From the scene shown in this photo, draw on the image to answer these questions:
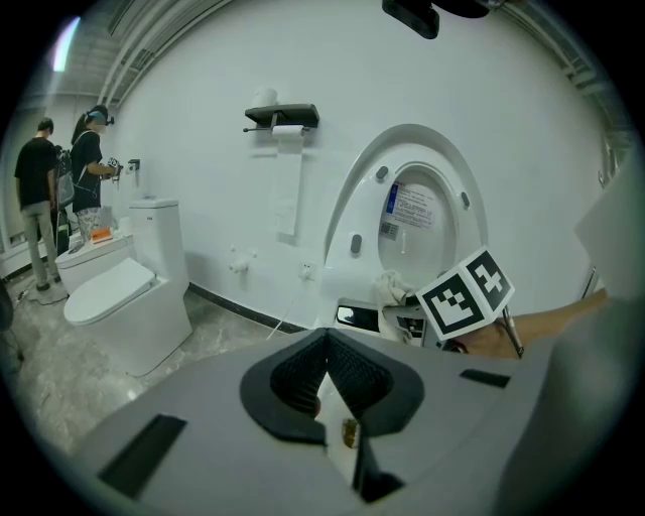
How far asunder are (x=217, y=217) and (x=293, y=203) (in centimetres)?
48.5

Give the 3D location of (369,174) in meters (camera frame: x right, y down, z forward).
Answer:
(0.105, -0.188, 0.312)

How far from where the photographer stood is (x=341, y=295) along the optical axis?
31.8 cm

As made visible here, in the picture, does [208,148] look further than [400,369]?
Yes

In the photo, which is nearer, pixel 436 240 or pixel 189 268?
pixel 436 240

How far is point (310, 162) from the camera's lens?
1.733 ft

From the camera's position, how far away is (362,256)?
299 mm

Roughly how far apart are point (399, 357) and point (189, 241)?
1.21 metres

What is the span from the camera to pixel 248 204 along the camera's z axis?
64.0 cm

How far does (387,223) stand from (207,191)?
2.939 feet

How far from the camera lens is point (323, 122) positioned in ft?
1.53

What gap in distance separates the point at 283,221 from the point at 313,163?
0.826ft

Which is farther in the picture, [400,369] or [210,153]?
[210,153]

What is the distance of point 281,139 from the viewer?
1.503 ft

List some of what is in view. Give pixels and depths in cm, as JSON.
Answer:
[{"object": "paper holder", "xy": [282, 119], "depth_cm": 47.3}]

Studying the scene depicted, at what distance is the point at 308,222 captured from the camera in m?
0.60

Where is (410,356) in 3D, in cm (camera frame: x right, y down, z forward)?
(4.7, 5.3, 6.7)

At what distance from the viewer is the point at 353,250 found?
289 millimetres
